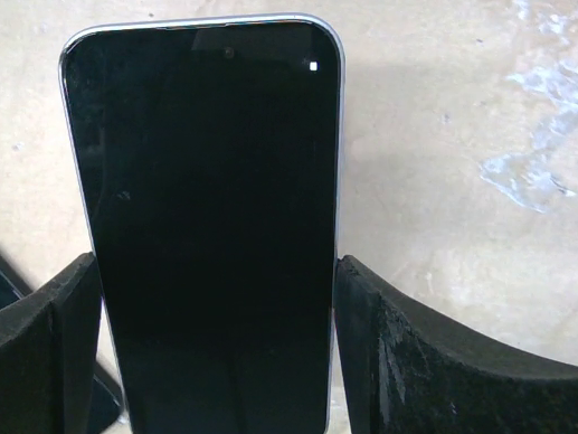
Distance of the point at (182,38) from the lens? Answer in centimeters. 11.1 cm
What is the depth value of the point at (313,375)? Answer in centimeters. 15.7 cm
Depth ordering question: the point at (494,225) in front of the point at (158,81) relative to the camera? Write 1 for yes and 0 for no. 0
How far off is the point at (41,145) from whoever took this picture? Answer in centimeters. 22.6 cm
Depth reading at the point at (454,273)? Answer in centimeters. 22.2 cm
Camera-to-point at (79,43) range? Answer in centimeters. 11.0 cm
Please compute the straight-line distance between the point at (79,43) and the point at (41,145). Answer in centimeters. 13.7 cm
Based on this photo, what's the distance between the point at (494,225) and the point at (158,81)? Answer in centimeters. 16.0 cm
